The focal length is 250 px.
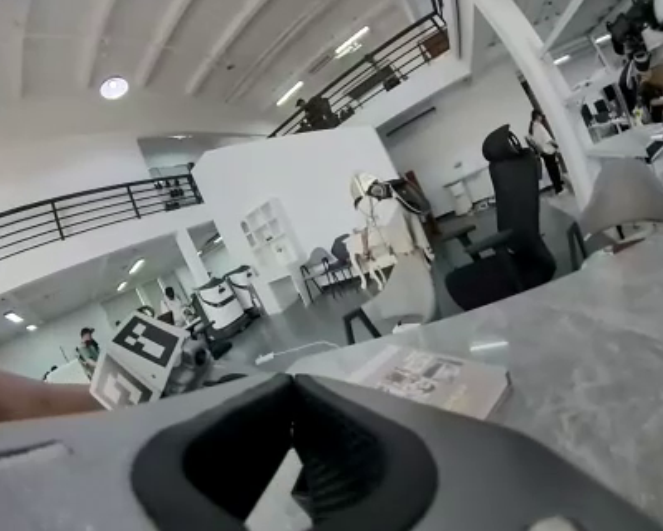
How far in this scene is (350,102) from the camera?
16.738 ft

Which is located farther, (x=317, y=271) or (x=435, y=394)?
(x=317, y=271)

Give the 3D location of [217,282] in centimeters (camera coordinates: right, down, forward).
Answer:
(-219.3, 36.0, 452.6)

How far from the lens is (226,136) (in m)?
6.685

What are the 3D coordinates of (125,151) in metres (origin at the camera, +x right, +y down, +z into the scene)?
(-4.608, -2.574, 4.155)

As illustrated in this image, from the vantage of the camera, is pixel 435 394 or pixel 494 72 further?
pixel 494 72

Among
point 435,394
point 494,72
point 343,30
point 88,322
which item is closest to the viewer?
point 435,394

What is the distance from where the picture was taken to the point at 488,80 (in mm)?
4275

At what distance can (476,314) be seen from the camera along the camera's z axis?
0.614m

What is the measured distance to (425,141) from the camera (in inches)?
210.98

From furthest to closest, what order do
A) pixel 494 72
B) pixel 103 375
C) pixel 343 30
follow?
pixel 343 30 → pixel 494 72 → pixel 103 375

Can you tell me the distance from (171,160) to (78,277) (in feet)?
12.604

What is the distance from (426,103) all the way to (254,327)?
19.747 ft

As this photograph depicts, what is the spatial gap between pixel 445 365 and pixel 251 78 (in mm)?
8603

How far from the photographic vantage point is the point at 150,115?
469.1cm

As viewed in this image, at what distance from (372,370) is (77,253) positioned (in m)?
5.359

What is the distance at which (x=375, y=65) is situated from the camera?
4587 millimetres

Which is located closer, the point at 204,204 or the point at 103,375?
the point at 103,375

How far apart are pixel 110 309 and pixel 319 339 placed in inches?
294.74

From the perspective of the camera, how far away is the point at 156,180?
4655 mm

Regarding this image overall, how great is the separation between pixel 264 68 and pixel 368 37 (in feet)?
11.726

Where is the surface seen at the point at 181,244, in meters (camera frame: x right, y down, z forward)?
(-3.292, -0.436, 4.873)

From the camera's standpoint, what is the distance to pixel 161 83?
478.1 centimetres
